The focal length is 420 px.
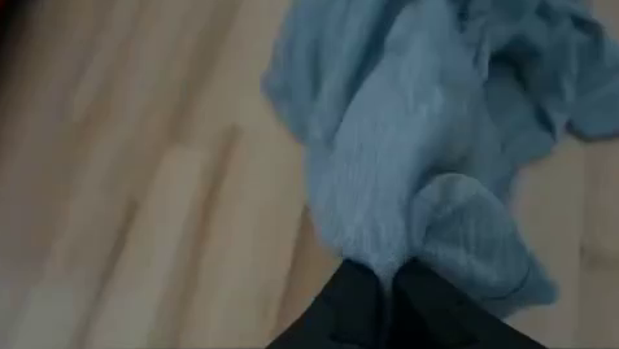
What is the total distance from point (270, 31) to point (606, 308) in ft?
1.09

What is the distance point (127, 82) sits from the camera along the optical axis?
40.4 centimetres

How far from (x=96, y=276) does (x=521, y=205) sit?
1.044 feet

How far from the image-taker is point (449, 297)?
0.236 feet

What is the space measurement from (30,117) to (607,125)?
0.49 meters

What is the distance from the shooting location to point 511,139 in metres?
0.28

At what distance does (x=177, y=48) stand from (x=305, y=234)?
22.3 cm

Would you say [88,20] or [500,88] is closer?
[500,88]

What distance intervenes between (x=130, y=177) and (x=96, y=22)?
18.7 centimetres

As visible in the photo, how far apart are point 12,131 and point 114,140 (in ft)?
0.38

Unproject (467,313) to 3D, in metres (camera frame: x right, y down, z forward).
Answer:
(0.026, 0.023, 0.066)

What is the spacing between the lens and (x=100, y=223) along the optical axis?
0.35 metres

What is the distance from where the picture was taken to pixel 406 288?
0.08m

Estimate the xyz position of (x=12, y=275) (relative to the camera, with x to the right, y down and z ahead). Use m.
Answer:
(-0.241, 0.083, 0.357)

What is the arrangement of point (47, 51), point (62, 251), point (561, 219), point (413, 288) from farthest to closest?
point (47, 51), point (62, 251), point (561, 219), point (413, 288)

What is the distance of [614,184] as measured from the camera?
0.26 metres

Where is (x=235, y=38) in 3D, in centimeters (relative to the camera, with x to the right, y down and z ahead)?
(-6.5, -12.2, 39.1)

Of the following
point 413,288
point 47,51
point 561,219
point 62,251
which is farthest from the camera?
point 47,51

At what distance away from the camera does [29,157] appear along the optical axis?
1.317ft

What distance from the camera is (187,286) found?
31.2 centimetres

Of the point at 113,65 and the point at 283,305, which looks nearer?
the point at 283,305

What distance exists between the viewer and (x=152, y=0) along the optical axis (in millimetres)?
437

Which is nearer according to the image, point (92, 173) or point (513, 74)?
point (513, 74)
